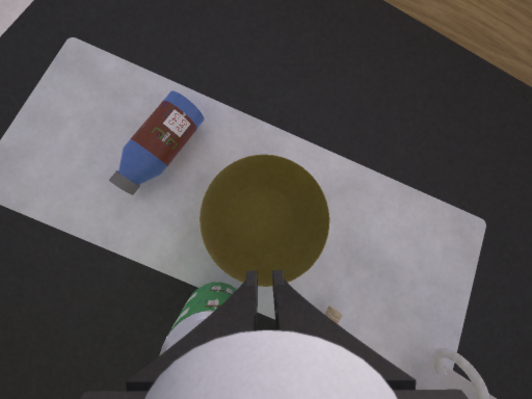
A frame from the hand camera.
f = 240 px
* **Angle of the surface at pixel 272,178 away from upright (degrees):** 36
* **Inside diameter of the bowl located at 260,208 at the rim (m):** 0.13
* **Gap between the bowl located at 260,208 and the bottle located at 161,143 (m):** 0.06
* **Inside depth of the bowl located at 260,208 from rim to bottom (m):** 0.06
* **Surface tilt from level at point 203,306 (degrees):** 90
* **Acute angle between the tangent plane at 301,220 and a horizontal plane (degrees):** 52
